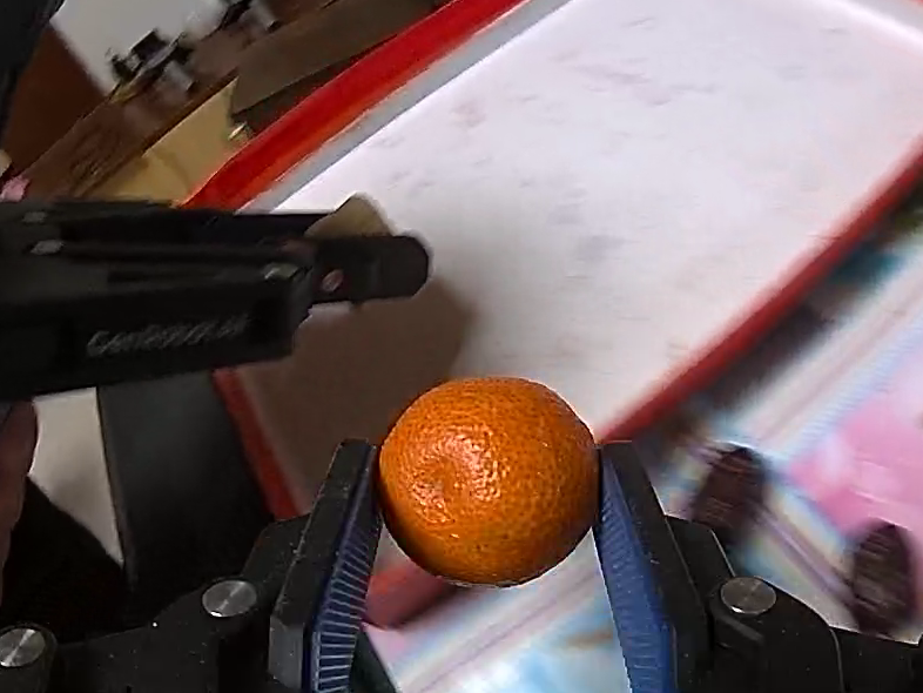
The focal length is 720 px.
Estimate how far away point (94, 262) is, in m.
0.138
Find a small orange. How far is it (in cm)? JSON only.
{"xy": [485, 471], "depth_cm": 10.3}
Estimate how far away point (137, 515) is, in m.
0.239
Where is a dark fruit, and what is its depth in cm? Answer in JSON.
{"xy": [883, 566], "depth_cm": 13.4}
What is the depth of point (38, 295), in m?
0.120
